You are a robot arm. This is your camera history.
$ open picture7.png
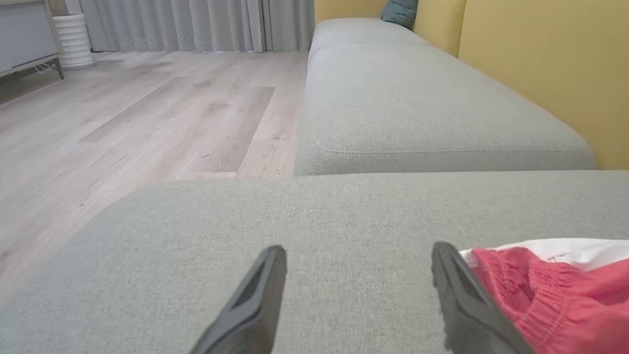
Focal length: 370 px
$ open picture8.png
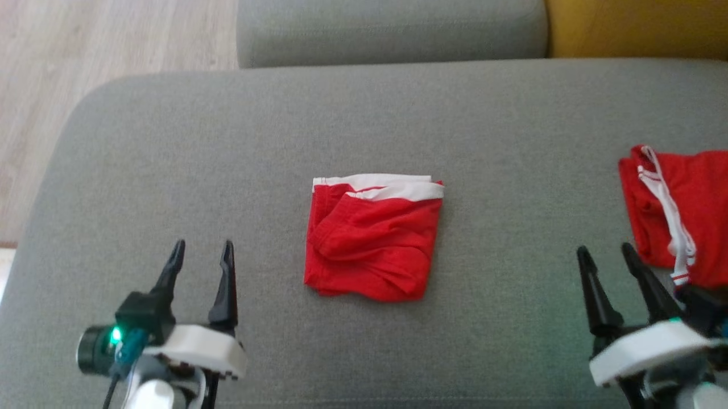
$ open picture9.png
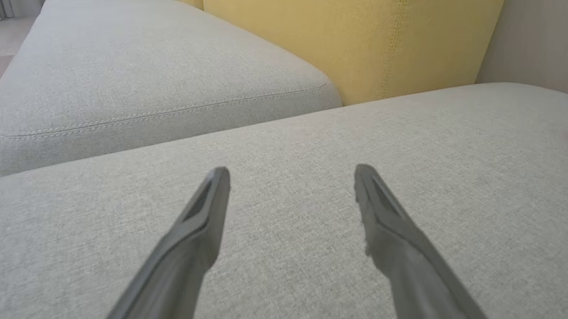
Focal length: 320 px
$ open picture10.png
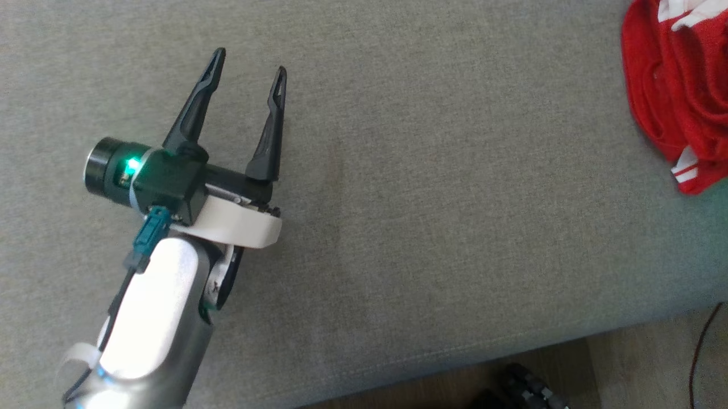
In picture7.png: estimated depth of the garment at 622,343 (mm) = 161
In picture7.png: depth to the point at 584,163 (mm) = 646
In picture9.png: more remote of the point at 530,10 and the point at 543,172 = point at 530,10
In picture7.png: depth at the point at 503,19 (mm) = 1155
